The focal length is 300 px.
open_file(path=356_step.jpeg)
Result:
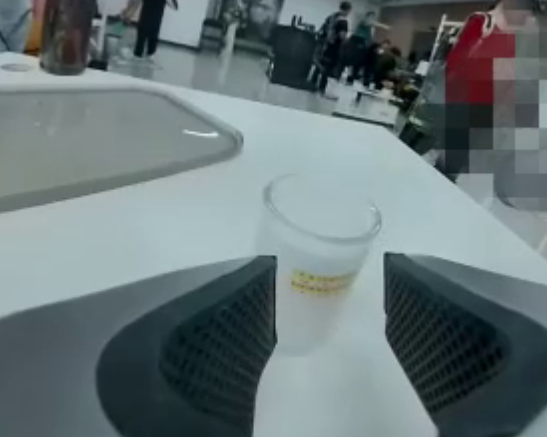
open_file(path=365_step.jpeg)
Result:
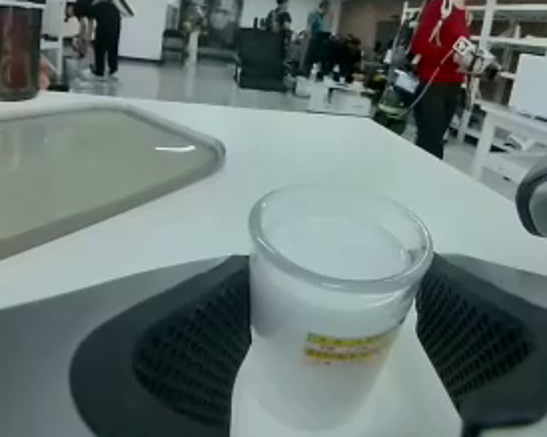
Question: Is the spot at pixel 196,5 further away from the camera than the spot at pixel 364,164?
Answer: yes

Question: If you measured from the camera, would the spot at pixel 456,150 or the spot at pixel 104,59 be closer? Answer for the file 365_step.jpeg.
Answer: spot at pixel 456,150

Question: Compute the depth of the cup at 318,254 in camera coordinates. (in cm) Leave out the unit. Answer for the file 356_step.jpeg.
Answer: 12.4

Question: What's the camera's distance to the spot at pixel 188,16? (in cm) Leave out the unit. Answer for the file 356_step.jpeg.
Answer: 470.1

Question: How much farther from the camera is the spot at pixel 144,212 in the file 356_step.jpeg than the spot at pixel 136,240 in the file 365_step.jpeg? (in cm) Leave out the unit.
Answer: 3.3

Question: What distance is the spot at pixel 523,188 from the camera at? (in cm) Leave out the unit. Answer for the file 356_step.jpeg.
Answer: 10.9

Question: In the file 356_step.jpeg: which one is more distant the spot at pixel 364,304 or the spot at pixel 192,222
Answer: spot at pixel 192,222

